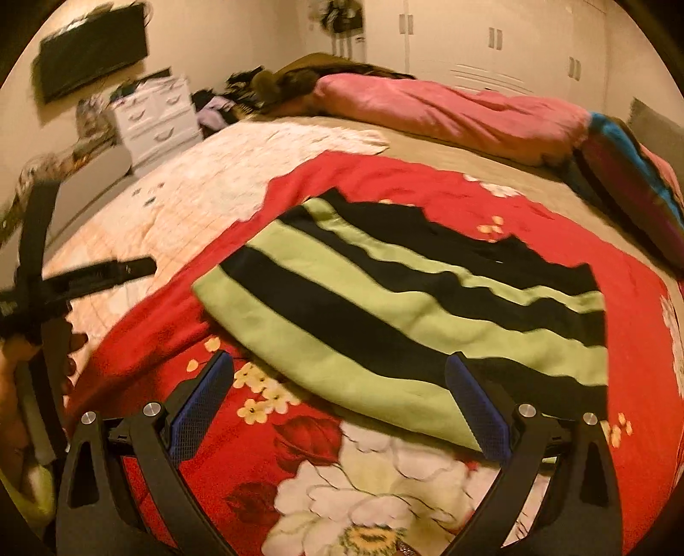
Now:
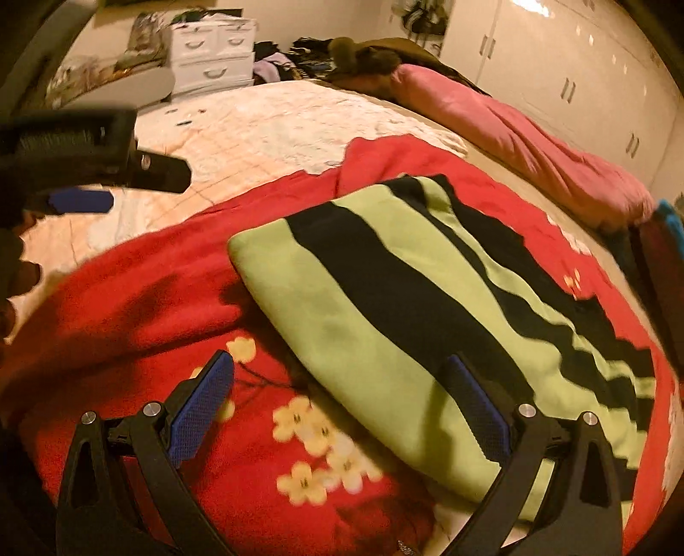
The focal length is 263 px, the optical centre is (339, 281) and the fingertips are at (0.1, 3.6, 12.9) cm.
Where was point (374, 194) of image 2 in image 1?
[269, 229]
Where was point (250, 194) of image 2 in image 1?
[205, 250]
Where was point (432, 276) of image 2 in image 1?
[311, 273]
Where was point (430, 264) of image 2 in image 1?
[310, 265]
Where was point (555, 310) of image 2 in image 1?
[443, 262]
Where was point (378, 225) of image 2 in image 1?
[271, 250]
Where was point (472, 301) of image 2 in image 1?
[345, 283]
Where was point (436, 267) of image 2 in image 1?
[315, 266]
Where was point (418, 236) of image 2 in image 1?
[298, 249]
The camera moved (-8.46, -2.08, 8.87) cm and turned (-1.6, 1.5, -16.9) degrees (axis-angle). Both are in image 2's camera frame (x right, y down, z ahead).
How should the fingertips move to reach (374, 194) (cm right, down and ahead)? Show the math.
Match in image 1: (269, 229)
Lens distortion: small
Without the rotation = (269, 229) rotated by (1.6, -1.5, 16.9) degrees = (281, 202)
Disparity in x = 281 − 374 = -93 px
Pixels from centre = 281 − 339 = -58 px
Depth = (focal length × move right − pixels from centre × move ahead) / disparity = (263 × (-8.46) − (-58) × 8.87) / (-93) = (-2224.98 − (-514.46)) / (-93) = -1710.52 / (-93) = 18.4 cm
Right of the camera ≈ 2.6 cm
Down from the camera ≈ -6.4 cm
From the fingertips = (right, down, depth) − fingertips = (2.6, -6.4, 18.4) − (0.1, 3.6, 12.9) = (2.5, -10.0, 5.5) cm
Between the fingers? no
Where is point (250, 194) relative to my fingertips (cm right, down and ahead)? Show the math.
Match in image 1: (205, 250)
Lens distortion: too large to triangulate
Depth by eye ≈ 22.5 cm
Right of the camera ≈ -8.3 cm
Down from the camera ≈ -8.1 cm
From the fingertips = (right, down, depth) − fingertips = (-8.3, -8.1, 22.5) − (0.1, 3.6, 12.9) = (-8.4, -11.7, 9.6) cm
Between the fingers? no
